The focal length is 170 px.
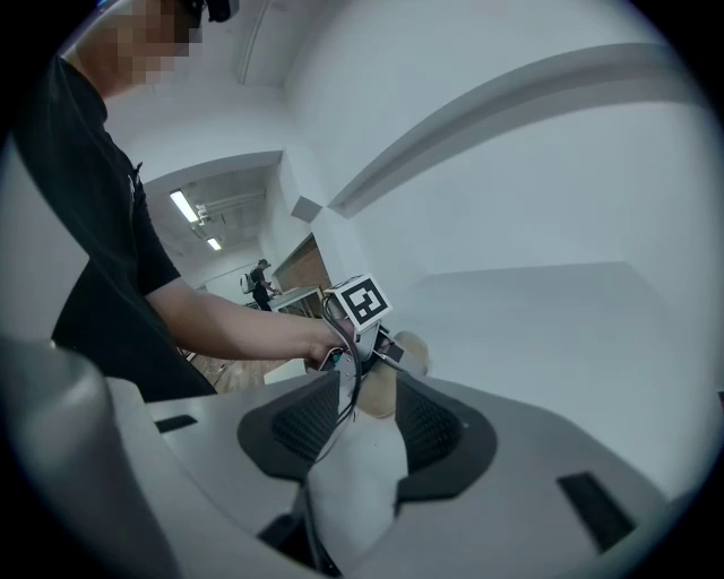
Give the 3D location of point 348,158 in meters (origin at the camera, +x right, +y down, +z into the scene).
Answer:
(-0.105, -0.829, 0.918)

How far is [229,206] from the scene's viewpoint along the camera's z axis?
2.602 m

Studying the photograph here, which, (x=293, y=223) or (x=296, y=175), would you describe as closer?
(x=296, y=175)

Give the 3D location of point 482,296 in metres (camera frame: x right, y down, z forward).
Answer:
(0.408, 0.022, 0.531)

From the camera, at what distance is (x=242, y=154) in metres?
0.992

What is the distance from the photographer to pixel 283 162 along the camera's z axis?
1235mm

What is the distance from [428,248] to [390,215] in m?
0.336

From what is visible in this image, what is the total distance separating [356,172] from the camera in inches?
36.27

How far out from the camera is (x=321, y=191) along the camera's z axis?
1290 mm

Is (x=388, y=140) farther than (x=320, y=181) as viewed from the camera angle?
No

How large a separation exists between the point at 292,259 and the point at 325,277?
1365 mm

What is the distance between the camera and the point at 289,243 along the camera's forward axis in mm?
2723

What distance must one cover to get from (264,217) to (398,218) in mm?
3872

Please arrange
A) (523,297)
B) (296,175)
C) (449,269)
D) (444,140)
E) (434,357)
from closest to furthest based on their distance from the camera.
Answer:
(434,357), (523,297), (444,140), (449,269), (296,175)

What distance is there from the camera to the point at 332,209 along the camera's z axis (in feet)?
4.450

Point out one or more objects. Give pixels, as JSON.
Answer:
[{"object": "case", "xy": [389, 380]}]

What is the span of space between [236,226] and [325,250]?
174.34 inches

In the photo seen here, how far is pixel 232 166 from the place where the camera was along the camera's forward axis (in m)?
1.067
